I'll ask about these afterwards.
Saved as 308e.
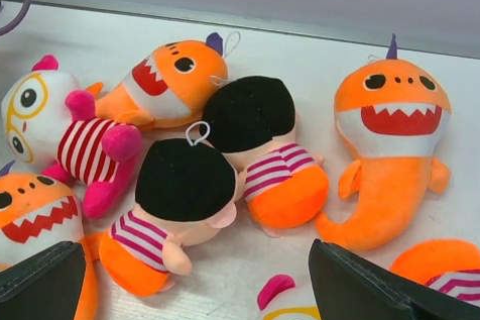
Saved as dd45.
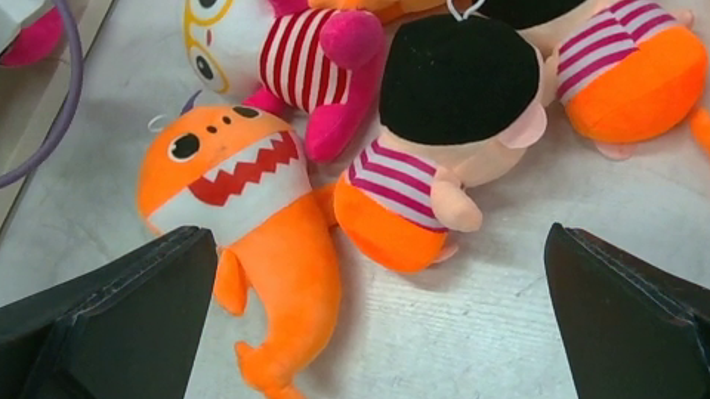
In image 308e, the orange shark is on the right.
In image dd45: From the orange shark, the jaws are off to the right as seen in the photo.
